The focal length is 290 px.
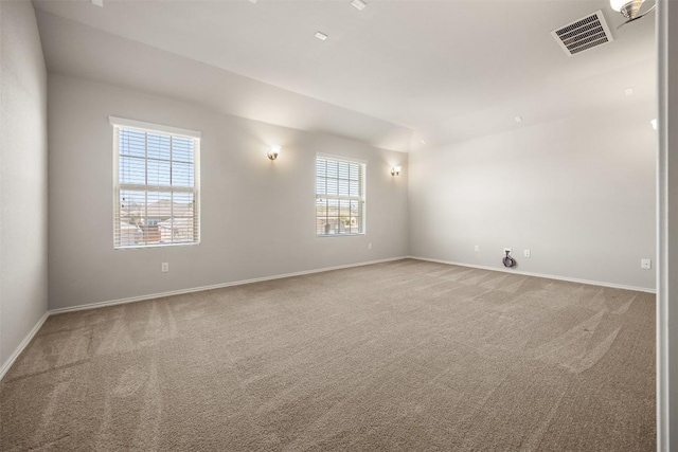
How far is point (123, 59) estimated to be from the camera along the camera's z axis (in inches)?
122

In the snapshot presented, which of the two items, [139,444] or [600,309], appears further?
[600,309]

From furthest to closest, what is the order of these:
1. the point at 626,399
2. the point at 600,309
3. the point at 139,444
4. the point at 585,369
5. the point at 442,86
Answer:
the point at 442,86 > the point at 600,309 > the point at 585,369 > the point at 626,399 > the point at 139,444

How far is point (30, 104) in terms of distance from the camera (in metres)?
2.49

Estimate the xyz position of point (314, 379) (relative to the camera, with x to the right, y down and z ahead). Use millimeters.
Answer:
(-167, 1029, 1945)

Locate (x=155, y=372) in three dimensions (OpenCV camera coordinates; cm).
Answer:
(-129, 102, 203)

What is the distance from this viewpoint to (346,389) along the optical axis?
6.02 ft

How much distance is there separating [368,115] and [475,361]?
4279 mm

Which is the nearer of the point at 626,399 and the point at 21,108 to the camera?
the point at 626,399

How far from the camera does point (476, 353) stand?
2.29 m

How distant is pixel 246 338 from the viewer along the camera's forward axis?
2.59 meters

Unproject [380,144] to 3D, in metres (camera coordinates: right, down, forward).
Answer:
(0.92, -1.80, 6.39)

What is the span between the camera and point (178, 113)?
3.88 meters

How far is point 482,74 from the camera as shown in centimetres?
364

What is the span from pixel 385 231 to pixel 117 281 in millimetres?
4889

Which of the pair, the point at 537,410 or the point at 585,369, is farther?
the point at 585,369

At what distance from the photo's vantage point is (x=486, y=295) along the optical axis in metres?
3.83

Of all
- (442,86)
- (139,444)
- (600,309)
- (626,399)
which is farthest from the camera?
(442,86)

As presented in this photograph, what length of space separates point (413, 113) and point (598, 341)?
13.2ft

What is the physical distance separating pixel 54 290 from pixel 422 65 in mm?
4847

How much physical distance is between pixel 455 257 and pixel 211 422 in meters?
5.59

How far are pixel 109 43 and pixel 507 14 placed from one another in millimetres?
3820

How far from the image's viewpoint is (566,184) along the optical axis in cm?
465
